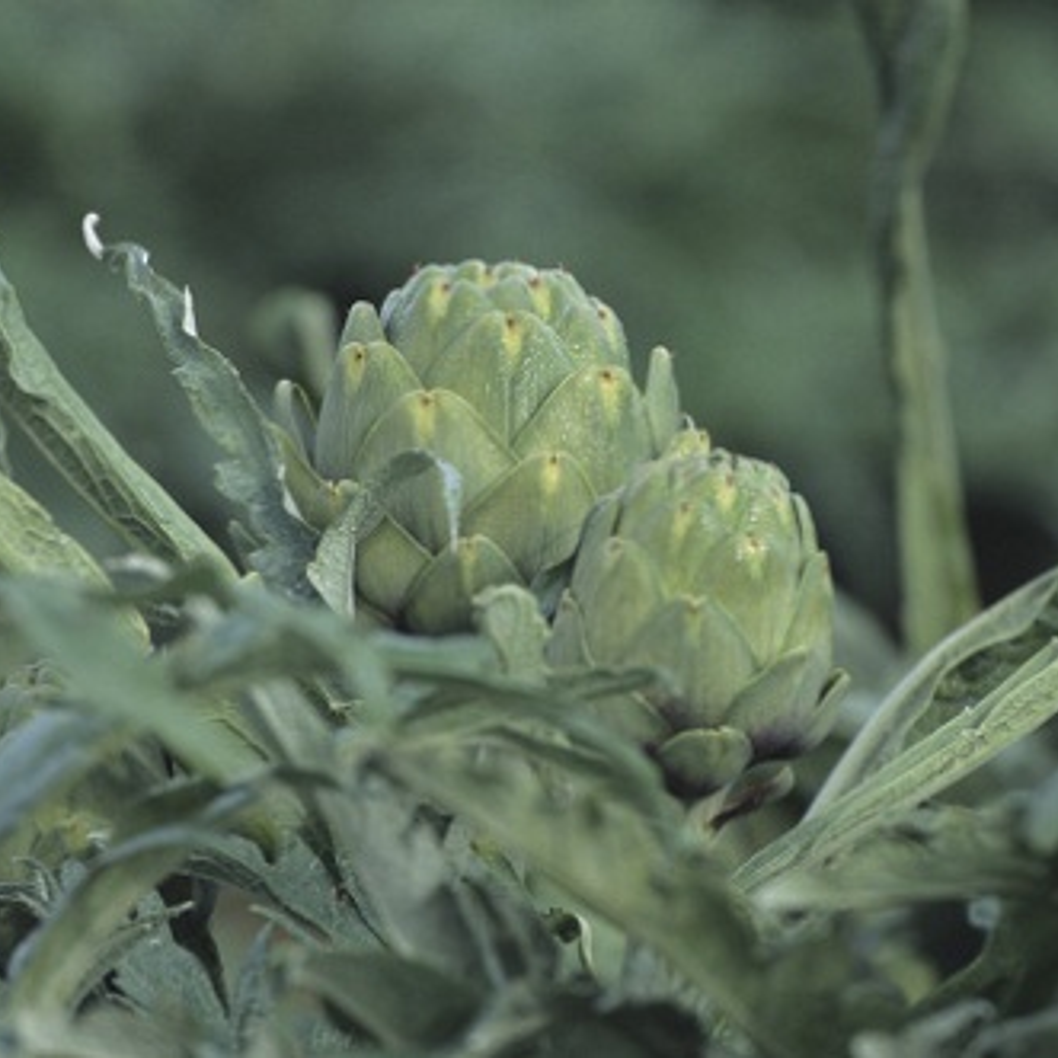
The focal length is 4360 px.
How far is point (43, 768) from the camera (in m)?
0.905
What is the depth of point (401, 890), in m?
0.930
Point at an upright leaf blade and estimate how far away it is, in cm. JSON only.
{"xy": [30, 365], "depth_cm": 116.7}
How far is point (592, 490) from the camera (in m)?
1.162
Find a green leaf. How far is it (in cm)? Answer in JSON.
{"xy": [1040, 669], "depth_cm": 110.2}
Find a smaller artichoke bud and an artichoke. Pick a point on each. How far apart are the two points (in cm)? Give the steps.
Smaller artichoke bud: at (704, 615), depth ~ 111.7 cm
Artichoke: at (471, 439), depth ~ 116.3 cm
Difference across the image ~ 7.6 cm
Depth difference = 116.3 - 111.7 = 4.6 cm
Distance = sqrt(difference across the image**2 + depth difference**2) = sqrt(7.6**2 + 4.6**2) = 8.9 cm
